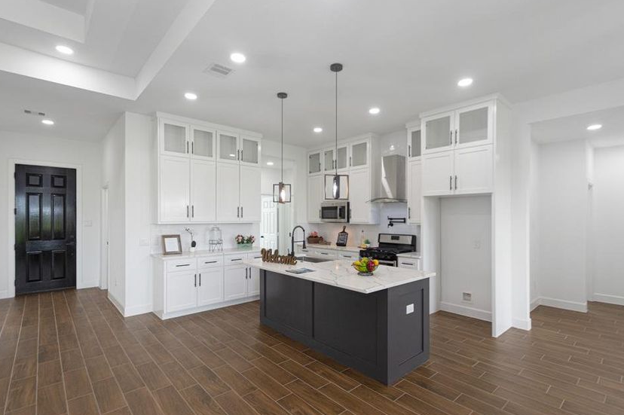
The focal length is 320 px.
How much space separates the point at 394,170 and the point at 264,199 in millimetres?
3553

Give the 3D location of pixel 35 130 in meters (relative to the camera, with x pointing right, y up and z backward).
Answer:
(-5.16, 1.44, -6.03)

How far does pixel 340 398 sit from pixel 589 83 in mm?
4471

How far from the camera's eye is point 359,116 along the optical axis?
4949 millimetres

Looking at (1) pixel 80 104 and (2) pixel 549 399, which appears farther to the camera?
(1) pixel 80 104

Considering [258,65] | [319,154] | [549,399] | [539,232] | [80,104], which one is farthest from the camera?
[319,154]

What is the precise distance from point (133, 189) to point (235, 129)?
75.8 inches

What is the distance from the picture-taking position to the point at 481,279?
471 cm

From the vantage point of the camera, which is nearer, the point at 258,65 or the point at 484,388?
the point at 484,388

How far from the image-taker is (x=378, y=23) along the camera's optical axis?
8.51ft

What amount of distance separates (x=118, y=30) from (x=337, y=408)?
13.3 ft

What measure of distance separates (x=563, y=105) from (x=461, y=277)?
272 centimetres

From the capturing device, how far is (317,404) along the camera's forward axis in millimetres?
2617

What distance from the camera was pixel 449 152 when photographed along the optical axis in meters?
4.44

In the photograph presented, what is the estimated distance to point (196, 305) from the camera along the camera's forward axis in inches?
195

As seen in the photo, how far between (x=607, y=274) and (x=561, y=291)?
1.06m

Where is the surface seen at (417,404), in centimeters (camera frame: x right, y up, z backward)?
(86, -160, -260)

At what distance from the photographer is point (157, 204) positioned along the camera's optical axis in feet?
16.0

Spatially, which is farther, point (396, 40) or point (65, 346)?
point (65, 346)

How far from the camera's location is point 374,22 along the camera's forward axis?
2.58m

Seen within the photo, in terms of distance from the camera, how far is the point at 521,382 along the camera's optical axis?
2916 mm

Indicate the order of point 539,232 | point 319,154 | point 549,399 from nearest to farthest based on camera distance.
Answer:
point 549,399, point 539,232, point 319,154

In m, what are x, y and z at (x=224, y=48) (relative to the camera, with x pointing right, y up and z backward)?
(-0.82, 1.49, -2.99)
